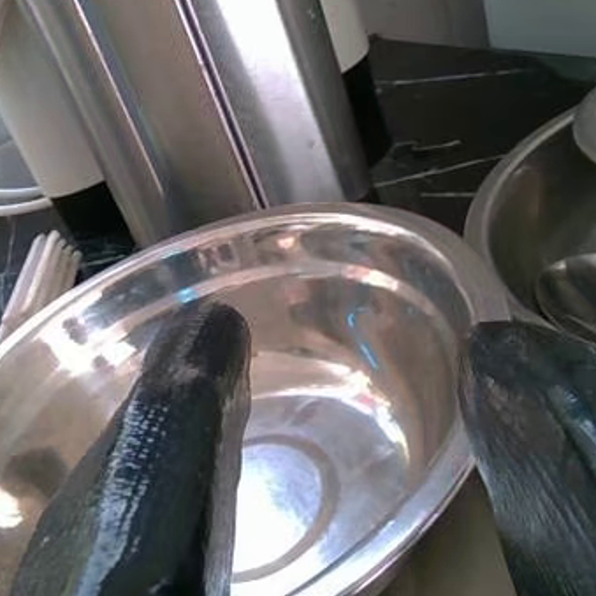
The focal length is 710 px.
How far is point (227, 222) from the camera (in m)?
0.223
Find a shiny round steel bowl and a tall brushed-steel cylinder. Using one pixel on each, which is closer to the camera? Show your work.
Shiny round steel bowl: at (357, 298), depth ≈ 19.1 cm
Tall brushed-steel cylinder: at (174, 7), depth ≈ 25.1 cm
Depths: 19.1 < 25.1
Closer: shiny round steel bowl
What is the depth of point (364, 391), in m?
0.189
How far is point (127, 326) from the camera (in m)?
0.212
